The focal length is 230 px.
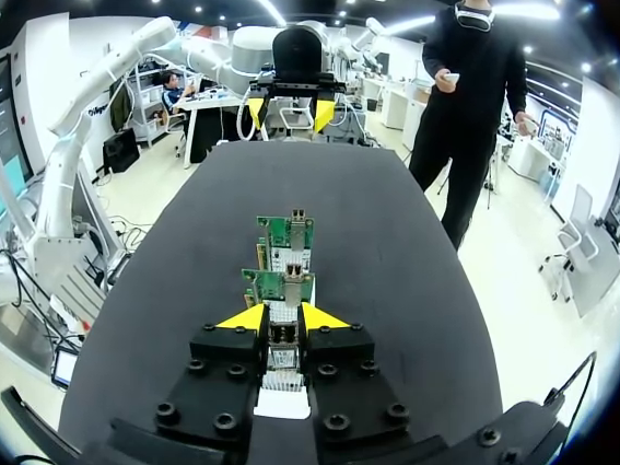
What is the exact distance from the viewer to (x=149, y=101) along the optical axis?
2682mm

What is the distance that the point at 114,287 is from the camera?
1.031ft

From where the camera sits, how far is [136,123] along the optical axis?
2662 millimetres

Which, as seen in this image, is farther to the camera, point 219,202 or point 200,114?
point 200,114

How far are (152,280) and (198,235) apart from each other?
0.447 feet

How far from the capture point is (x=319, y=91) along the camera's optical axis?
0.906 ft

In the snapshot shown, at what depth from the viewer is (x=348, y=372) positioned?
68mm

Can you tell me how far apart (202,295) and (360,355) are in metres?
0.325

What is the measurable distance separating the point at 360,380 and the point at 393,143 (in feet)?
11.430

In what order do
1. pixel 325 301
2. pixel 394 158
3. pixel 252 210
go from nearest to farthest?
pixel 325 301
pixel 252 210
pixel 394 158

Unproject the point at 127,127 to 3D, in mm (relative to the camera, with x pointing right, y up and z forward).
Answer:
(-2770, 1601, 2444)

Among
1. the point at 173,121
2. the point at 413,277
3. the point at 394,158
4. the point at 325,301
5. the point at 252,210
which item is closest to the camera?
the point at 325,301

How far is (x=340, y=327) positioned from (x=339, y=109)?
8.795 feet

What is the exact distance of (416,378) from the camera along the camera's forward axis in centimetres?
24.5

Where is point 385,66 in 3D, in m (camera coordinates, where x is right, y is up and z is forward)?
(2.091, 4.300, 4.680)

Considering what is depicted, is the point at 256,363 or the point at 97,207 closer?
the point at 256,363

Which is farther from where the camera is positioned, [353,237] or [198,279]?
[353,237]

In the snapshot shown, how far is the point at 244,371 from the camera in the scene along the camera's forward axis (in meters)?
0.063

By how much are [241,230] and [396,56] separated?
649.6 cm

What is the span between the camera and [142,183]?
6.856 feet

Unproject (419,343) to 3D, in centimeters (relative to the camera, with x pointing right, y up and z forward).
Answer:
(16.3, -16.3, 28.6)

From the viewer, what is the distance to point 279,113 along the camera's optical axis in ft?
7.920

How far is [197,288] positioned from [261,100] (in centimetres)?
30.6
